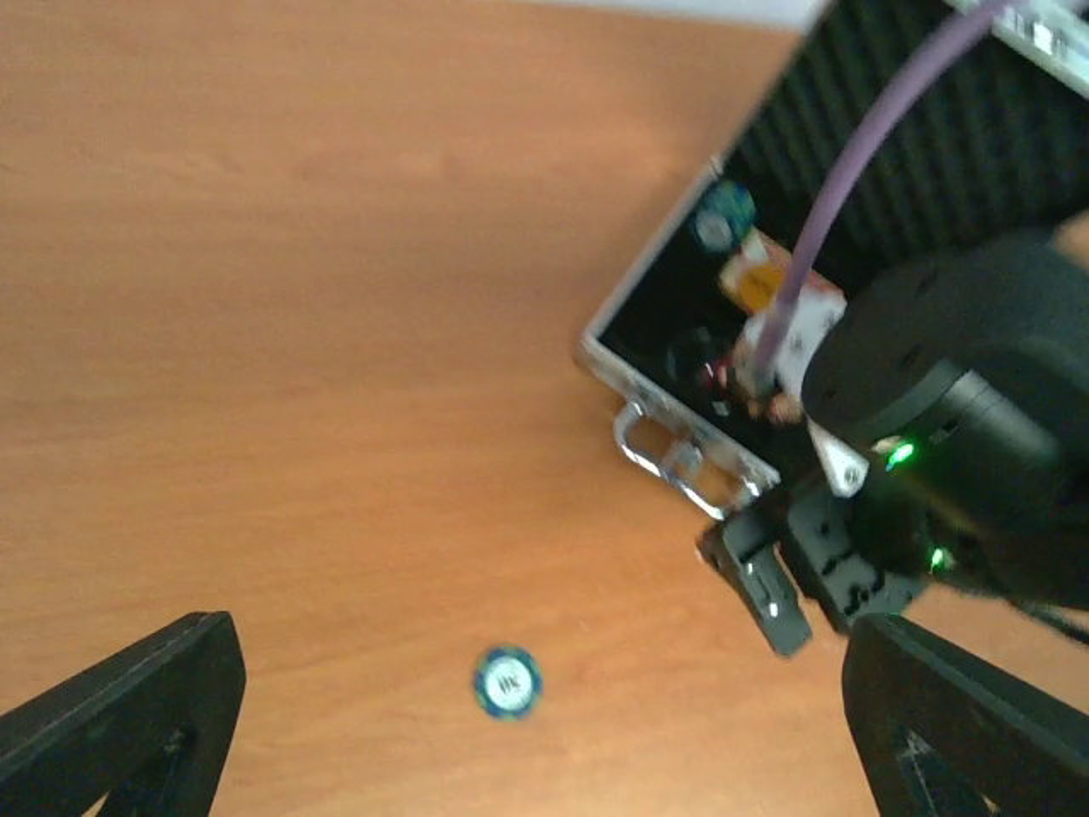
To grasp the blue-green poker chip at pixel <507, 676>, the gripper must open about 4 centimeters.
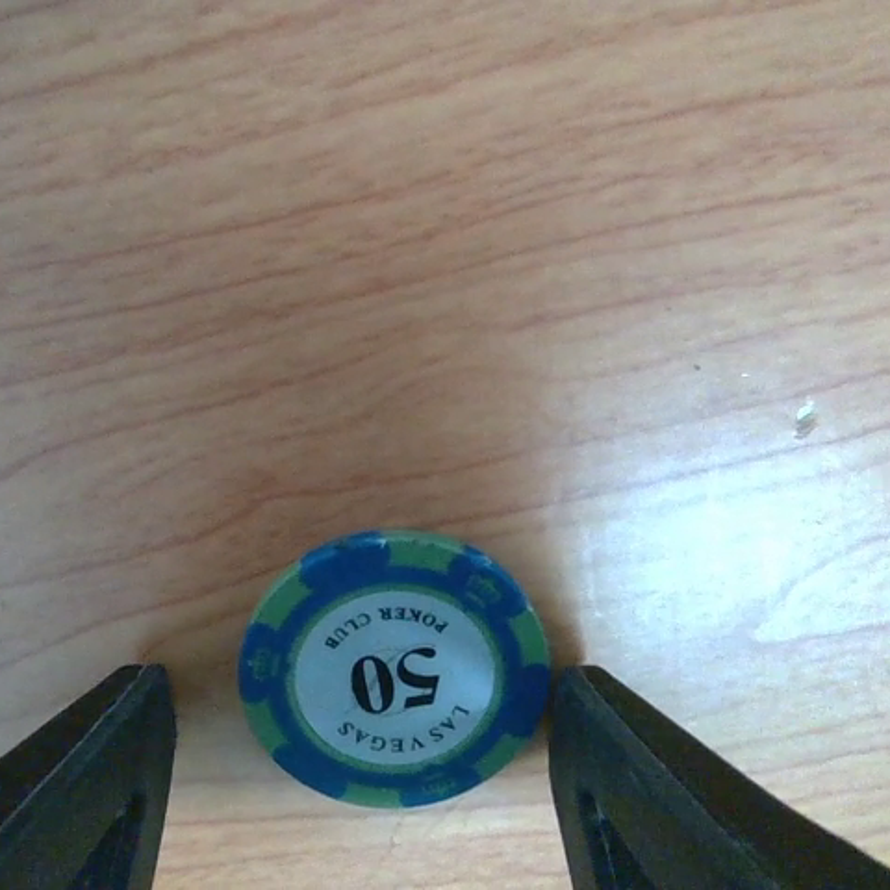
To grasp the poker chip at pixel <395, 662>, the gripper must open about 4 centimeters.
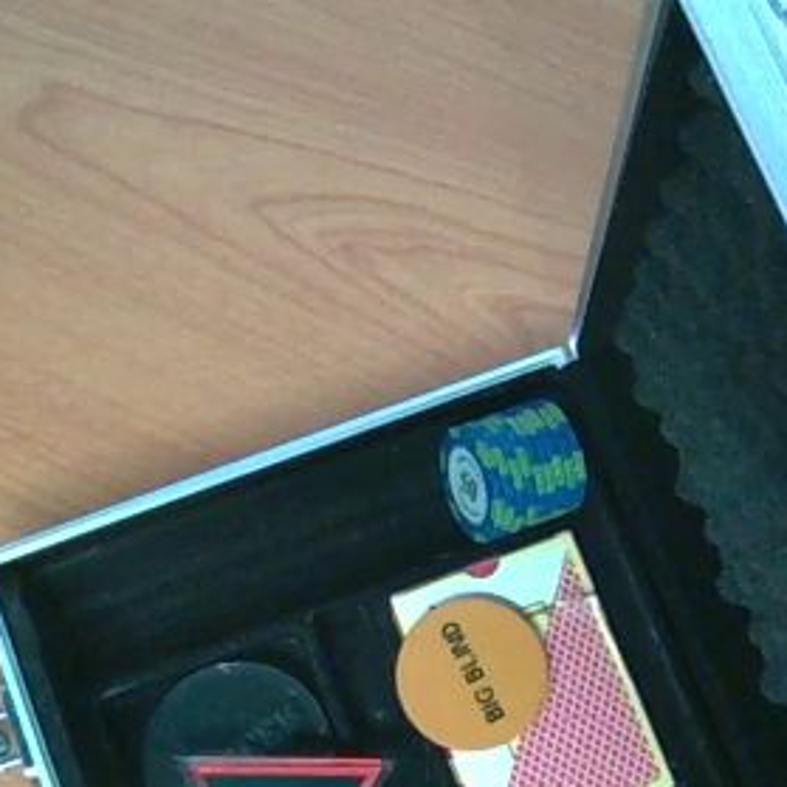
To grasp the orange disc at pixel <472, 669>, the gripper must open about 5 centimeters.
